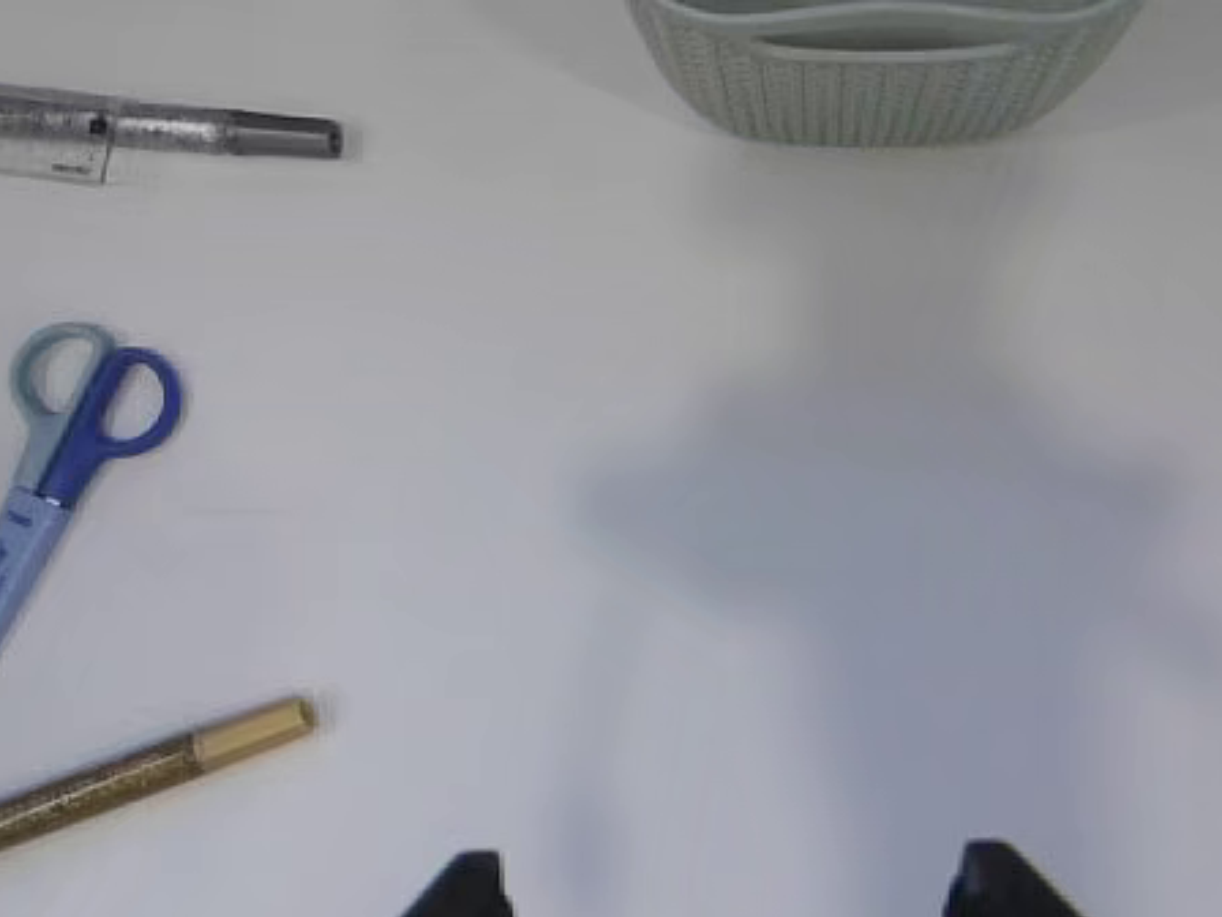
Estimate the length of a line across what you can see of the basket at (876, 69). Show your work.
Real span ~ 12.3 cm
Opposite edges: (661, 75), (1089, 75)
Span in pixels = 1089 - 661 = 428 px
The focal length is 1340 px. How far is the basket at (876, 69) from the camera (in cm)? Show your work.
Distance from the camera = focal length * real span / span in pixels = 1340 * 12.3 / 428 = 38.5 cm
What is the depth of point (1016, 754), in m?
0.40
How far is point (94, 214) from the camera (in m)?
0.43
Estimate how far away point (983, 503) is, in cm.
40.7
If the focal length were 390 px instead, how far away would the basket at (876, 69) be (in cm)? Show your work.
Distance from the camera = focal length * real span / span in pixels = 390 * 12.3 / 428 = 11.2 cm
